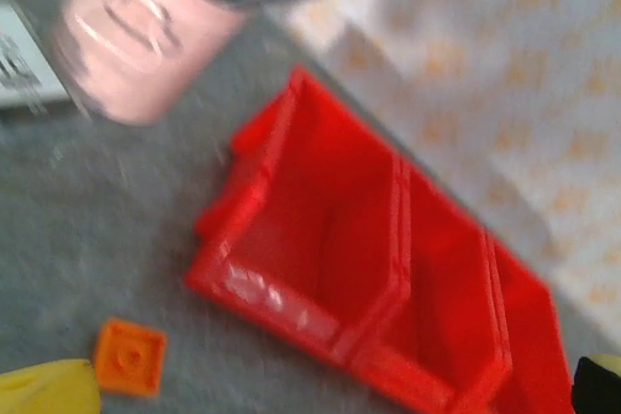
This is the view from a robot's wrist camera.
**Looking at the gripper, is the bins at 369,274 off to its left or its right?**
right

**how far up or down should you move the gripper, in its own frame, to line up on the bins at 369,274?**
13 centimeters down

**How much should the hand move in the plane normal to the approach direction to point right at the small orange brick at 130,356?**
10 centimeters left and 11 centimeters down

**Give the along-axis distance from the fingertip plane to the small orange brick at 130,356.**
12 centimeters

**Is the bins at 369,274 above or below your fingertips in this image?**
above

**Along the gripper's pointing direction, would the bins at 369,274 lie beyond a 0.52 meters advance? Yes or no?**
no

